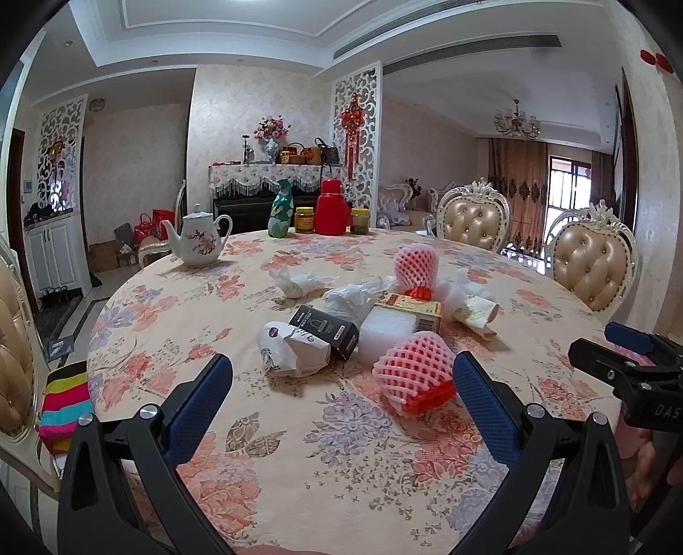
**Question:** Of the two, the point at (156, 106) and the paper cup at pixel (476, 310), which one is farther back?
**Answer:** The point at (156, 106)

**Question:** Give me the direct distance from the white foam block at pixel (386, 331) to the paper cup at pixel (476, 310). No need to be exact. Write numbers in words.
**Answer:** One hundred eighty millimetres

**Question:** What's the depth to the black box at pixel (325, 331)? No need to be exact. Write numbers in words.
**Answer:** Three hundred fifteen millimetres

**Question:** The teapot at pixel (199, 243) to the red thermos at pixel (331, 209), how far? No need to be exact. Write numbers in words.
**Answer:** Five hundred ninety-seven millimetres

**Question:** Measure the yellow carton at pixel (408, 310) to the point at (472, 198), straight line. No need to be exact. Write numbers in words.
**Answer:** One thousand four hundred seventy-one millimetres

**Question:** Identify whichever of the teapot at pixel (199, 243) and the white foam block at pixel (386, 331) lies farther from the camera.
**Answer:** The teapot

